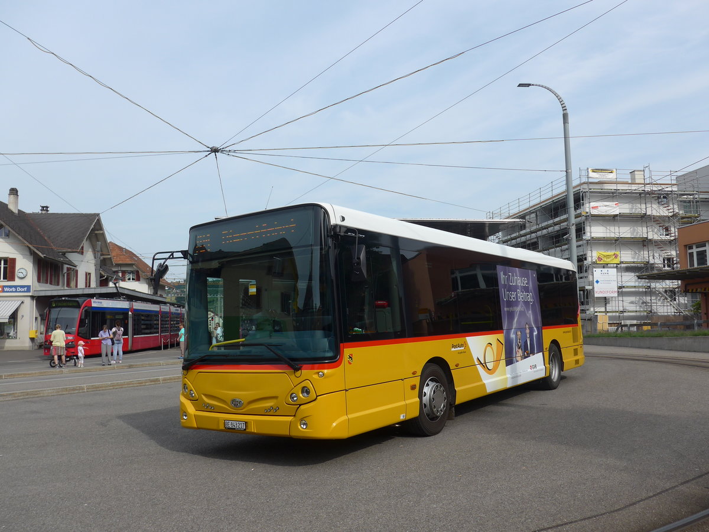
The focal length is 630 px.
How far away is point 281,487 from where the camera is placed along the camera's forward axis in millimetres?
5859

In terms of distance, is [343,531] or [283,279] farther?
[283,279]

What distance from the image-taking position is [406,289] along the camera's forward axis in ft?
26.8

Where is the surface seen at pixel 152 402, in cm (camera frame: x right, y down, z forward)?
(-405, 272, 1270)

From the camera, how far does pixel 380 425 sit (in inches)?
285

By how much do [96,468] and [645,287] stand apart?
58596 millimetres

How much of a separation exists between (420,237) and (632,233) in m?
57.4

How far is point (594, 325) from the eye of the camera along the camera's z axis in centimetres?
4022

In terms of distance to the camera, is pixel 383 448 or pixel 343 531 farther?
pixel 383 448

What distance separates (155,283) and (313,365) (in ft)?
8.41

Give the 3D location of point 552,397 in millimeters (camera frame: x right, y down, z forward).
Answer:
(3660, 2427, 11719)

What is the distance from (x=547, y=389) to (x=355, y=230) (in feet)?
24.2

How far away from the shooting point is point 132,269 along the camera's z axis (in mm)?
76875

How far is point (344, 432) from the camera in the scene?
6.68 meters

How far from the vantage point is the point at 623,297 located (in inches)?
2292

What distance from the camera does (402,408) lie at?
7.63 metres

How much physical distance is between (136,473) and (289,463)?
1584mm

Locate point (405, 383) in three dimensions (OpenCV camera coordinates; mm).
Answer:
(617, 1431, 7746)

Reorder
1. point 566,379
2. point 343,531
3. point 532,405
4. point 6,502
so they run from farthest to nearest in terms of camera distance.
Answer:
1. point 566,379
2. point 532,405
3. point 6,502
4. point 343,531

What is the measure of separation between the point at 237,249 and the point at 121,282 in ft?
246

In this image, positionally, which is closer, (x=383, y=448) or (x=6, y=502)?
(x=6, y=502)

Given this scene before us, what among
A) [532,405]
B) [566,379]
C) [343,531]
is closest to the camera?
[343,531]

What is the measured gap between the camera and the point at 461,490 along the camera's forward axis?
555 centimetres
